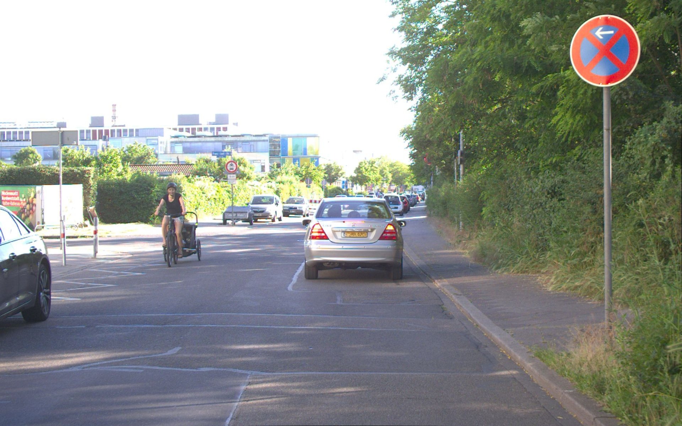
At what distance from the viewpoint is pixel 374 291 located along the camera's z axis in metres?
18.4

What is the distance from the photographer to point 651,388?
26.2 ft

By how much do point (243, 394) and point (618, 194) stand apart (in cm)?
822

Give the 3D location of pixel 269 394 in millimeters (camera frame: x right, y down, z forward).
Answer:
(-525, 1394, 9166)

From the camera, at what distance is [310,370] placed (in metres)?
10.5

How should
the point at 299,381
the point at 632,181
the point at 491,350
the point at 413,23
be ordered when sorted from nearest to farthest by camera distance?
the point at 299,381 → the point at 491,350 → the point at 632,181 → the point at 413,23

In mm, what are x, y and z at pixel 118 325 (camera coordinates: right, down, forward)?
(-2547, 1342, 14065)

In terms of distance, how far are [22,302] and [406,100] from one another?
59.7ft

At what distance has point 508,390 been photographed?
9545 mm

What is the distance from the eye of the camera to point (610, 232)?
16858mm

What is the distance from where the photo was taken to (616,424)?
7.81 m

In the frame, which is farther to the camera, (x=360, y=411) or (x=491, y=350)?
(x=491, y=350)

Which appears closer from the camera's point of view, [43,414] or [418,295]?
[43,414]

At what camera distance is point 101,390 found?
9.28 m

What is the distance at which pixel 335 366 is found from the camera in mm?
10724

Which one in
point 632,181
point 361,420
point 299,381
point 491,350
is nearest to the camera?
point 361,420

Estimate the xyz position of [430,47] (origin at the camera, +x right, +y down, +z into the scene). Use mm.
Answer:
(2037, -3560, 26997)

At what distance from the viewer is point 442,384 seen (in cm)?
975

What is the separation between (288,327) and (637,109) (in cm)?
868

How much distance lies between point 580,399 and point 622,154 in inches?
381

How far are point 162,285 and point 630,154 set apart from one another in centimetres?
792

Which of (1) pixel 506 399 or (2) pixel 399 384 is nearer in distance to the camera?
(1) pixel 506 399

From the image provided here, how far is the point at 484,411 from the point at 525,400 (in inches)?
23.1
